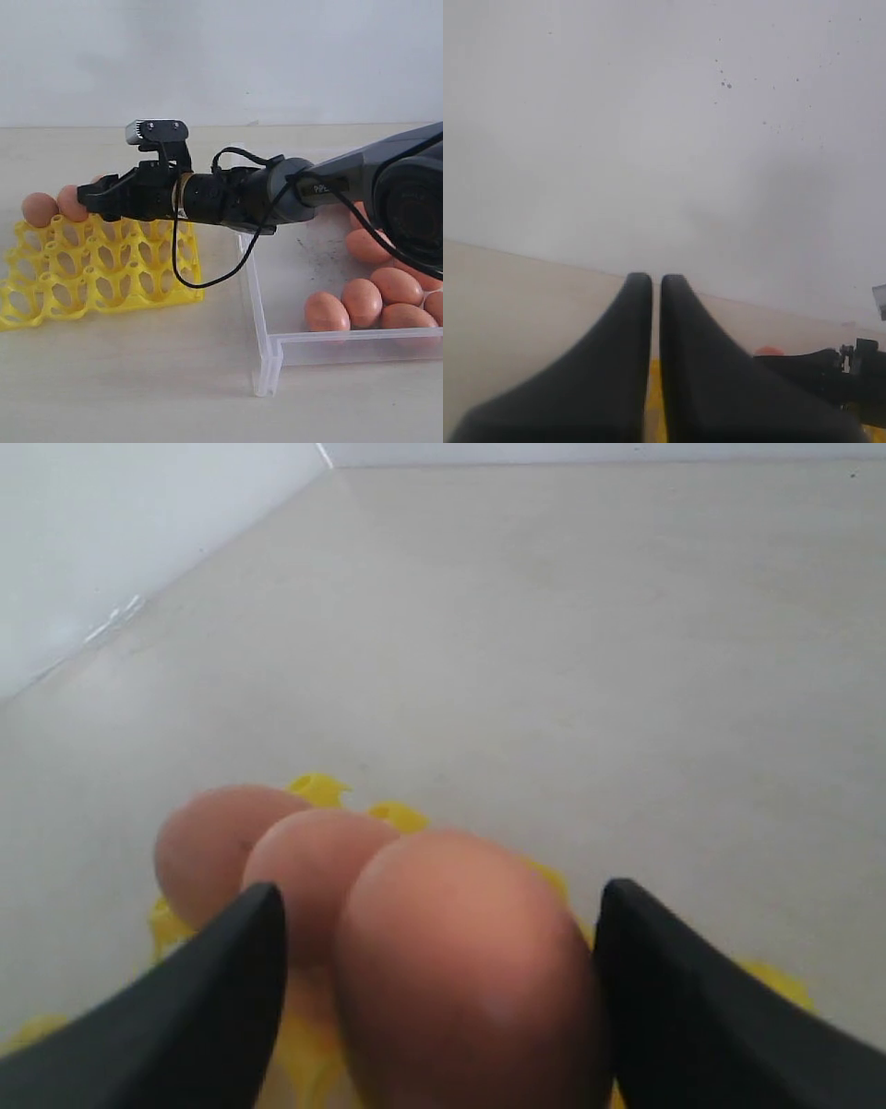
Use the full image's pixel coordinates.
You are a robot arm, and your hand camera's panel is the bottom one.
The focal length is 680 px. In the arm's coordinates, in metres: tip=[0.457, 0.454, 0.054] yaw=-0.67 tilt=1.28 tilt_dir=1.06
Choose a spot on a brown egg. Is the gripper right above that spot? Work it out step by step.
Brown egg: pixel (471, 968)
Going straight down, the gripper lands at: (437, 927)
Error right in the picture ≈ 0.013 m
Error up in the picture ≈ -0.021 m
Picture right, in the arm's axes = (cos(yaw), sin(yaw)) = (cos(-0.67), sin(-0.67)) = (0.784, -0.621)
Picture up, in the arm's axes = (-sin(yaw), cos(yaw)) = (0.621, 0.784)
Move = error right * picture right + error up * picture up = 0.013 * (0.784, -0.621) + (-0.021) * (0.621, 0.784) = (-0.003, -0.025) m
Goal = tip + move = (0.457, 0.454) + (-0.003, -0.025) = (0.454, 0.429) m
Length of the move = sqrt((-0.003)^2 + (-0.025)^2) = 0.025 m
Lined up (within 0.02 m)? 0.025 >= 0.02, so no
